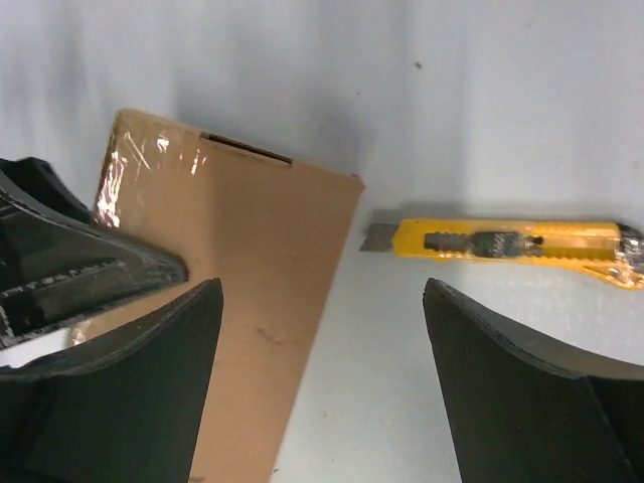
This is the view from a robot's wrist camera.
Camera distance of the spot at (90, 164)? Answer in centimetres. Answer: From the viewpoint of this photo, the spot at (90, 164) is 32.0 cm away.
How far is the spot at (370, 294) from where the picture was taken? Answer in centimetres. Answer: From where the picture was taken, the spot at (370, 294) is about 24.7 cm away.
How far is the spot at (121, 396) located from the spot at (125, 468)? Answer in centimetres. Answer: The distance separating the spot at (121, 396) and the spot at (125, 468) is roughly 1.7 cm.
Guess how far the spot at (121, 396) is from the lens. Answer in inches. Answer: The spot at (121, 396) has a depth from the camera of 3.0 in.
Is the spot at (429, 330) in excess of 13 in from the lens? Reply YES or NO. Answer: NO
